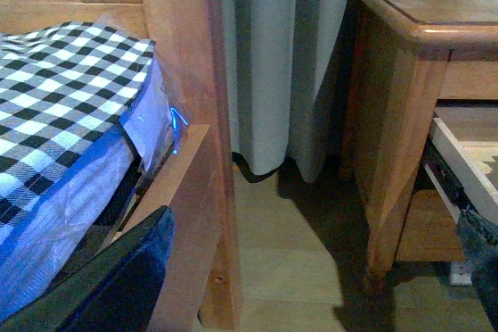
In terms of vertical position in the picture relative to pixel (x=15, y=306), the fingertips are further up.
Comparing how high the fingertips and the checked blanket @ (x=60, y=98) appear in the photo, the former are lower.
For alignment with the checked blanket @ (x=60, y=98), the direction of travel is left.
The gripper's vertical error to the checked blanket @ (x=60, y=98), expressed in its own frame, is 2.2 cm down.
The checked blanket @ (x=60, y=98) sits 23.8 cm from the camera.
